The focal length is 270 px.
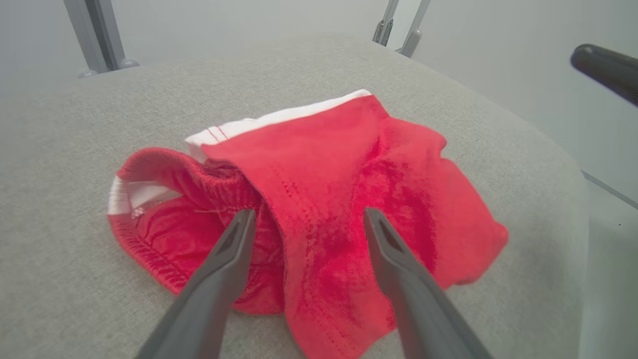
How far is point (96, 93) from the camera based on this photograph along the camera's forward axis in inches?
9.34

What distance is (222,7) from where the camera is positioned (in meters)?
0.624

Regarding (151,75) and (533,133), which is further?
(533,133)

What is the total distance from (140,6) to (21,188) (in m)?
0.502

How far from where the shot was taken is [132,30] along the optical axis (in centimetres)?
51.5

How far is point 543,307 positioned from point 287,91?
0.314m

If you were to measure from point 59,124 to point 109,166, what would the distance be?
6.8cm

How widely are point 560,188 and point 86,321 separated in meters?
0.458

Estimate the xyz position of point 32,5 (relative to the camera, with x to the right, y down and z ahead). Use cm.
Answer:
(-42.9, -26.3, 38.2)

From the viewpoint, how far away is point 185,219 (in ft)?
0.453

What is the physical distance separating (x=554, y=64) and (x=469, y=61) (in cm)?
22.2

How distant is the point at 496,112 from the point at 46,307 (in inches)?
19.77

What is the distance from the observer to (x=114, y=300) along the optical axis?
12.2 centimetres

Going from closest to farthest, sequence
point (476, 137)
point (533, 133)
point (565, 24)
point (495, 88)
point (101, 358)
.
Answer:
1. point (101, 358)
2. point (476, 137)
3. point (533, 133)
4. point (565, 24)
5. point (495, 88)

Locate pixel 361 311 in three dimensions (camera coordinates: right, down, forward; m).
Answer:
(0.020, 0.063, 0.125)

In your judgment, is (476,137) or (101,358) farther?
(476,137)

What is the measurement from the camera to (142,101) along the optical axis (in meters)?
0.241

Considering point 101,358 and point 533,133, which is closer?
point 101,358

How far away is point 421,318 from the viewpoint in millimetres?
61

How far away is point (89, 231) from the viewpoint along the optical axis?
0.467 ft

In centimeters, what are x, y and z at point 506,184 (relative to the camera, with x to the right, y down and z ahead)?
(20.5, 0.5, 29.7)

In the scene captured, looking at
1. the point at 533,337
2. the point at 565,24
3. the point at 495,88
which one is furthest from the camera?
the point at 495,88

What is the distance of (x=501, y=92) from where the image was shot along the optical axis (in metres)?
0.827
